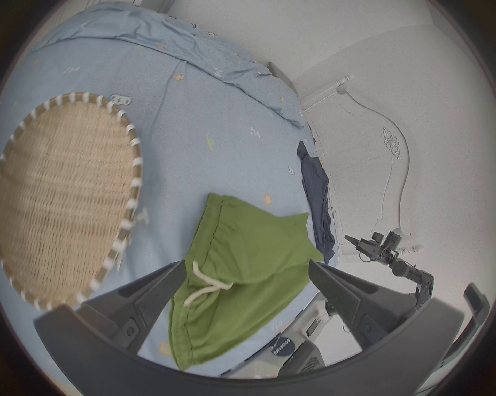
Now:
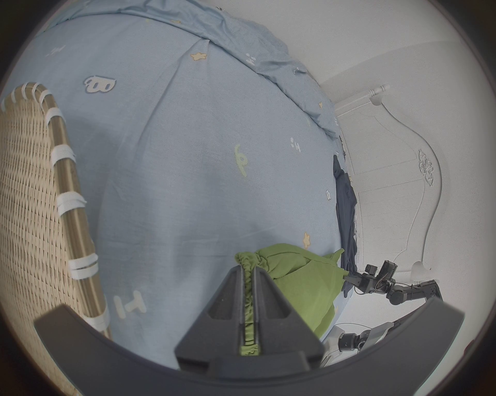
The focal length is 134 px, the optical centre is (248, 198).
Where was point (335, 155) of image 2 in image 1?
[301, 141]
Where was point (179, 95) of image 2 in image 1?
[169, 106]
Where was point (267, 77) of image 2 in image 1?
[232, 84]
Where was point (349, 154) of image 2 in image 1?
[320, 140]
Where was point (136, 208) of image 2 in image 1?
[151, 164]
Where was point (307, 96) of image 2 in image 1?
[268, 94]
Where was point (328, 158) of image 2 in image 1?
[293, 143]
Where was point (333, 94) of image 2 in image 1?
[304, 89]
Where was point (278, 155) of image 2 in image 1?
[238, 139]
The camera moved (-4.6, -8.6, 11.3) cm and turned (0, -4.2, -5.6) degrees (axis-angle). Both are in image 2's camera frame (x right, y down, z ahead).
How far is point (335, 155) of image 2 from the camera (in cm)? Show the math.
Match in image 1: (301, 141)
Lens distortion: too large to triangulate
Estimated depth ≈ 61.0 cm
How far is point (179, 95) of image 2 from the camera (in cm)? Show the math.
Match in image 1: (169, 106)
Lens distortion: too large to triangulate
Estimated depth ≈ 14.6 cm
